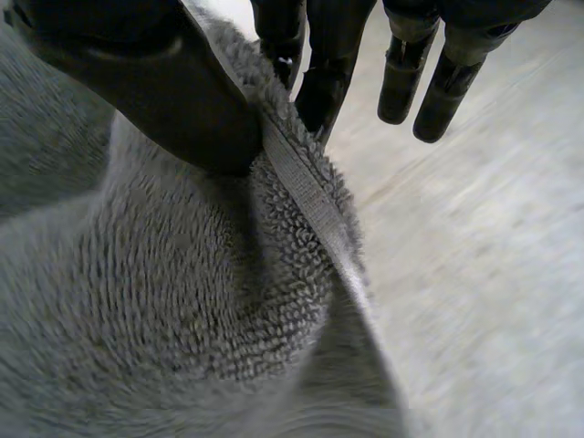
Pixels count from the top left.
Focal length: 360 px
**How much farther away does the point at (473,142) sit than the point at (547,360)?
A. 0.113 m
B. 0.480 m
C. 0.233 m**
C

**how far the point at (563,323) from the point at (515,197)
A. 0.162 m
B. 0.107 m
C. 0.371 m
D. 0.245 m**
D

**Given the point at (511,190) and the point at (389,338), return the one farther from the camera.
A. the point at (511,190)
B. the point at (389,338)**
A

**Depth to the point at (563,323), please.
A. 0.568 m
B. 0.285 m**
A

